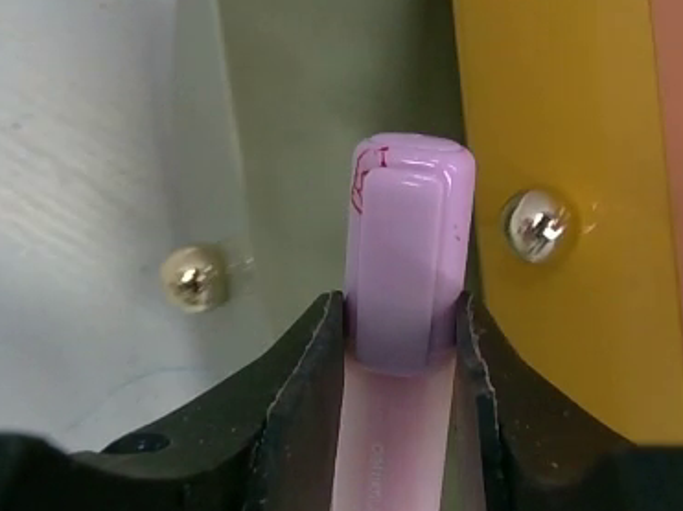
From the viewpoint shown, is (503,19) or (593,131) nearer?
(593,131)

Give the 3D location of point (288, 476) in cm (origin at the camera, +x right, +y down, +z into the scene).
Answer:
(-0.6, 2.6, 8.6)

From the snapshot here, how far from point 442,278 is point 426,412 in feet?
0.10

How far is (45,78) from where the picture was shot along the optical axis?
0.27m

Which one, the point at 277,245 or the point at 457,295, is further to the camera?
the point at 277,245

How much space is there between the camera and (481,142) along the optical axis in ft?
0.75

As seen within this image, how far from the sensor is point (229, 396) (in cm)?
9.4

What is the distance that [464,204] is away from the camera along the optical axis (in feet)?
0.45

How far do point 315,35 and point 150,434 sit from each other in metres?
0.21

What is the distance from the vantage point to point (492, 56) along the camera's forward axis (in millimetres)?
220

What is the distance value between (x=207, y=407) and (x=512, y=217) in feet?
0.43

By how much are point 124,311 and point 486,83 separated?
0.529ft

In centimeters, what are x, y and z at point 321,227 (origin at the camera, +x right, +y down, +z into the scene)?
(-0.8, -1.2, 30.7)

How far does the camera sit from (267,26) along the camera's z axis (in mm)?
244

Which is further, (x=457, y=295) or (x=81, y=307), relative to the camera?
(x=81, y=307)

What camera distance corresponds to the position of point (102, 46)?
280 mm

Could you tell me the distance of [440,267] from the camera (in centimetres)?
13.6

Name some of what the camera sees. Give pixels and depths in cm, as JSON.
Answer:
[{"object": "yellow drawer", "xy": [549, 56], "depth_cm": 19.8}, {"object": "purple marker", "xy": [404, 239], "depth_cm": 13.5}, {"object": "grey-olive drawer", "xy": [291, 56], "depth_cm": 26.1}]
